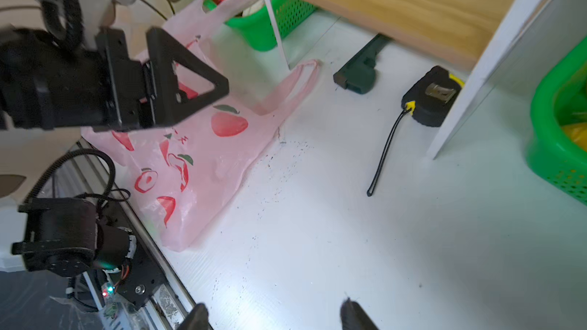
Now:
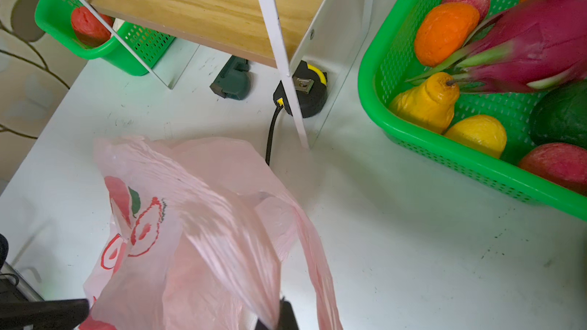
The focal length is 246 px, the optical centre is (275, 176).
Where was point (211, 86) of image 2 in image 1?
[335, 74]
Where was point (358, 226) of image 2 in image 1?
[476, 250]
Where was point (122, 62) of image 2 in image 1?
[251, 34]
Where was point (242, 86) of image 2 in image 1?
[368, 81]
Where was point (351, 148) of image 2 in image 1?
[481, 169]
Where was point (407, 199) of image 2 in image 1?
[541, 238]
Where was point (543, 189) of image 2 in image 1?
out of view
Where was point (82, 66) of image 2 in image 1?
hidden
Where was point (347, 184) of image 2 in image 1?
[470, 205]
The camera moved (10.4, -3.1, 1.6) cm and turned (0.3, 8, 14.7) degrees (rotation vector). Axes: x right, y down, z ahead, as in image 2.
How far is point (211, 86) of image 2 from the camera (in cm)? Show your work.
Match in image 1: (335, 74)
Lens distortion: small, but non-square pixels can throw off triangulation
Depth by eye ~ 40.0 cm
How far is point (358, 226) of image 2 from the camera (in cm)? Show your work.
Match in image 1: (476, 250)
Lens distortion: small
Without the rotation = (476, 250) rotated by (-0.3, -8, -14.7) degrees = (435, 200)
Disparity in x = 435 - 358 = 77 px
Pixels from centre = 435 - 275 = 160 px
Depth = (focal length * move right - pixels from centre * move ahead) / disparity = (246 * 10.4 - 160 * 1.6) / 77 = (2558.4 - 256) / 77 = 2302.4 / 77 = 29.9 cm
